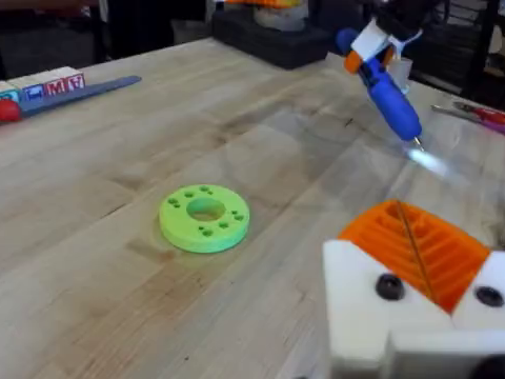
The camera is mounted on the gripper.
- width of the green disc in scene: 0.085 metres
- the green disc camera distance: 0.406 metres
